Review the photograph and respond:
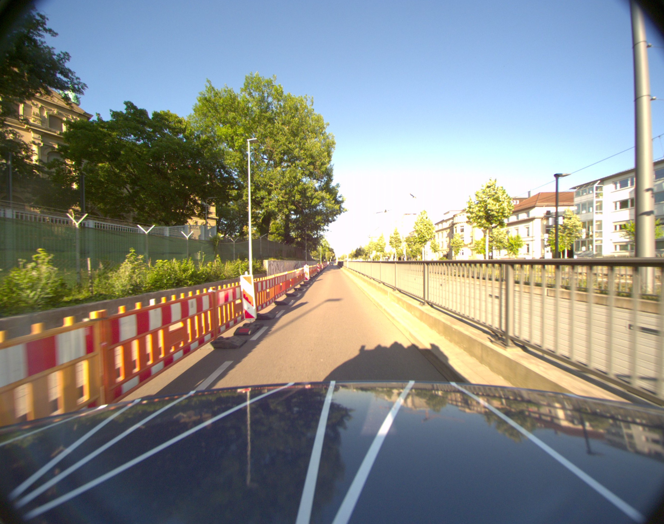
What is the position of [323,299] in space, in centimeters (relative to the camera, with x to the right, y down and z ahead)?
(-42, 153, 1021)

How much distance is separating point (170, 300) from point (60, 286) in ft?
8.48

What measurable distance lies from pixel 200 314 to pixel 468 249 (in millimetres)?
81398

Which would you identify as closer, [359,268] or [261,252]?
[359,268]

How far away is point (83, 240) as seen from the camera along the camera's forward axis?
24.1 ft

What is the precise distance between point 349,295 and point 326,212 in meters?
23.0

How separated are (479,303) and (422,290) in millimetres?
1941

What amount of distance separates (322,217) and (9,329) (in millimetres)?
28044

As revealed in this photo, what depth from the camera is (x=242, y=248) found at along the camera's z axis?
17.9 meters

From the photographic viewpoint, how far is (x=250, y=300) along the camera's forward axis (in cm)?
537

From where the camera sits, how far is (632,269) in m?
5.70

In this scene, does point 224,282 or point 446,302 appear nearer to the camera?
point 446,302

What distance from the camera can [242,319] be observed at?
5.38 meters

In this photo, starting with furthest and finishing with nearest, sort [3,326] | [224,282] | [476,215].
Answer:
[476,215]
[224,282]
[3,326]

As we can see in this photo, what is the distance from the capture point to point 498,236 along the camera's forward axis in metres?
31.5

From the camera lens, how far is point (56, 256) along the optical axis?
6.64 meters

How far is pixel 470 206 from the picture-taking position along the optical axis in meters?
12.7

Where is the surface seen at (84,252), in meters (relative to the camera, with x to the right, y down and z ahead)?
(-7.86, -0.39, 7.37)

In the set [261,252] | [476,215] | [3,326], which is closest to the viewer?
[3,326]

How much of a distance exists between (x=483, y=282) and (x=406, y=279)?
10.8ft

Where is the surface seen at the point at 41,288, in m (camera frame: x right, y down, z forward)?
(-5.43, 0.44, 4.34)

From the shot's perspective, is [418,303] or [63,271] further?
[63,271]

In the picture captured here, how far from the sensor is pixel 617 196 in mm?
33911
